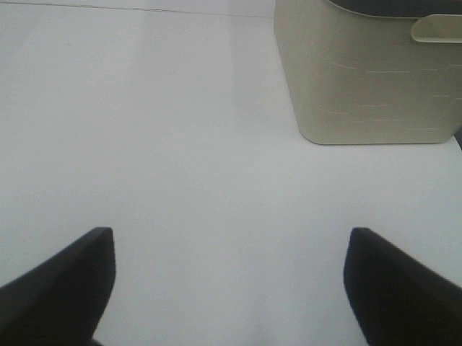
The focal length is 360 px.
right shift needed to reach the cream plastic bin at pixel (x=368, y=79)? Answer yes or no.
Yes
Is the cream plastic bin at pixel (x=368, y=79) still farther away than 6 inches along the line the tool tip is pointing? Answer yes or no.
Yes
